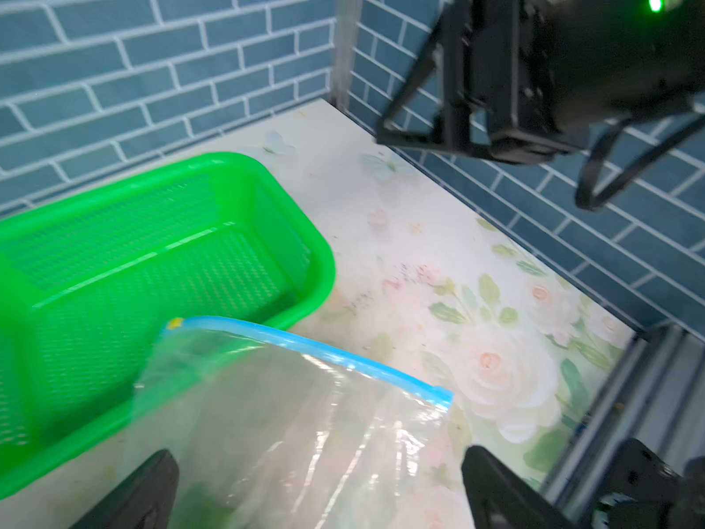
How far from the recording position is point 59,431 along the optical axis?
254 mm

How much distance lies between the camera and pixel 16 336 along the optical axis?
292mm

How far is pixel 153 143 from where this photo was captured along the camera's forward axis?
0.50 m

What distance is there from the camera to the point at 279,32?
0.56 meters

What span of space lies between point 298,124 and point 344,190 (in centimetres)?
19.6

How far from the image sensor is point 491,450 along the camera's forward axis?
343mm

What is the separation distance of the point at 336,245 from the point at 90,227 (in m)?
0.32

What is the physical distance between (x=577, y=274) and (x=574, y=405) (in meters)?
0.23

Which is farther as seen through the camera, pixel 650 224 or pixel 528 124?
pixel 650 224

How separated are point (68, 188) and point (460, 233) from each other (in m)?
0.65

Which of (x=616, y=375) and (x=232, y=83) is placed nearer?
(x=616, y=375)

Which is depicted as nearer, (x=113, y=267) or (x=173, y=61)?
(x=113, y=267)

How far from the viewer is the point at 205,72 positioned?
1.654ft

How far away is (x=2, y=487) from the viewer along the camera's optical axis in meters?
0.18

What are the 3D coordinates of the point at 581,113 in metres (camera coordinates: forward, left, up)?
(0.147, -0.099, 0.061)

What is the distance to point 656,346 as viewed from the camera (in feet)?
1.51

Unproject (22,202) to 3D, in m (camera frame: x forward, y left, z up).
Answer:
(0.406, 0.510, 0.092)
